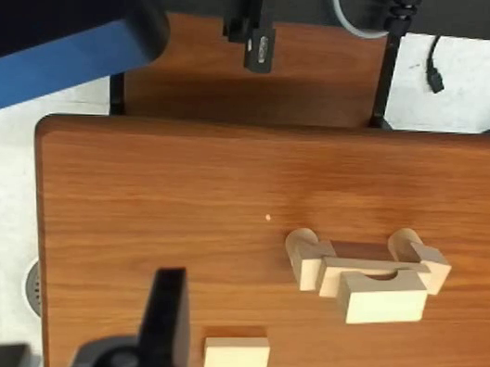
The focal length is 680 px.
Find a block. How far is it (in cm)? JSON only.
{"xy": [385, 304], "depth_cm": 54.9}
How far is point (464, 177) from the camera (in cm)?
61.4
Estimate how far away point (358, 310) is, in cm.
54.7
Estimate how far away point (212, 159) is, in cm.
57.1
